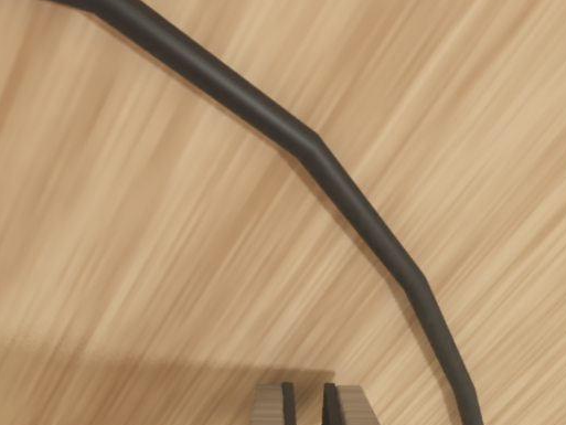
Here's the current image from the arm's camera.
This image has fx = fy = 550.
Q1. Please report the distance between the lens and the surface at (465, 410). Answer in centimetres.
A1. 12.6 cm.

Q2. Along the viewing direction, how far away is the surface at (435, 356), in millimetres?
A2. 119 mm.

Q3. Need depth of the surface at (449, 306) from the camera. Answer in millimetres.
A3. 112 mm.

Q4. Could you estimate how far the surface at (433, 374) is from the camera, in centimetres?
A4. 12.3 cm.

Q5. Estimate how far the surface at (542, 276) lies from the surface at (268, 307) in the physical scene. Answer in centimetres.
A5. 5.7 cm.

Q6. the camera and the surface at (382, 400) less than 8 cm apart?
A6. Nope.

